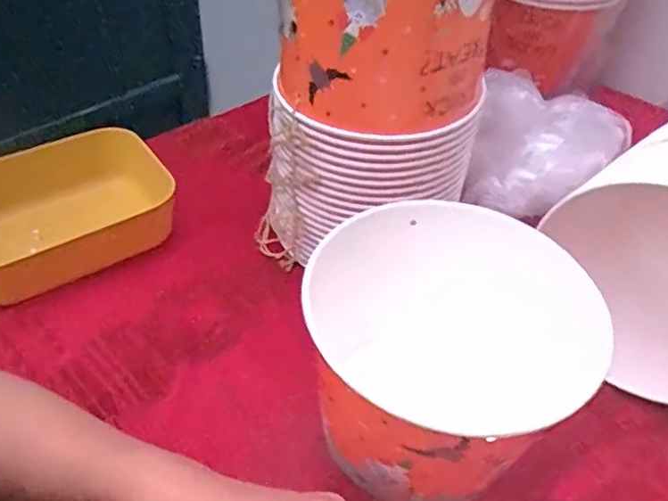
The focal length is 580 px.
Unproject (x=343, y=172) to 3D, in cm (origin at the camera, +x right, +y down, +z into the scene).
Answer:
(0.7, -5.9, 43.9)

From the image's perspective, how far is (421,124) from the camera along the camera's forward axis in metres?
0.410

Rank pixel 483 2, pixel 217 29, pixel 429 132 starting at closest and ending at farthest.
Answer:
pixel 483 2, pixel 429 132, pixel 217 29

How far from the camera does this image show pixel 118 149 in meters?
0.562

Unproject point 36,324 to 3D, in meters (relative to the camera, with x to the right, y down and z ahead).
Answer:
(-0.248, 0.061, 0.464)

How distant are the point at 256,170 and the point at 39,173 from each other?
0.219 m

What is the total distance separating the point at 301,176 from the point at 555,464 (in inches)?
10.57

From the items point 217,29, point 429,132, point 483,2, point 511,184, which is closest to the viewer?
point 483,2

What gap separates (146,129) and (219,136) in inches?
3.32

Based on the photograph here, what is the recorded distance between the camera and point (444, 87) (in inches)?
15.71

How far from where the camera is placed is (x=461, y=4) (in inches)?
14.28

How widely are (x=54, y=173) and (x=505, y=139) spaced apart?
1.368 feet

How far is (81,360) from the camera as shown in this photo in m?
0.436

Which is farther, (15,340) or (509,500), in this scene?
(15,340)

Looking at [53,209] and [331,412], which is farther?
[53,209]

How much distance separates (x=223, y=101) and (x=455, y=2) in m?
0.608

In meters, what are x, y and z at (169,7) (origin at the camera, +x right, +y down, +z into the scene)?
(-0.107, -0.158, 0.367)

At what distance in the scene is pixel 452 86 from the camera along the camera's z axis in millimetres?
403

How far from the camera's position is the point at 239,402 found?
0.430m

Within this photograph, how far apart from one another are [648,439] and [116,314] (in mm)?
407

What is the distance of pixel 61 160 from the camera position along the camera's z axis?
0.546 meters

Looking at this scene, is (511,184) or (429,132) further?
(511,184)

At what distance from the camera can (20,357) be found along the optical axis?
1.439 ft
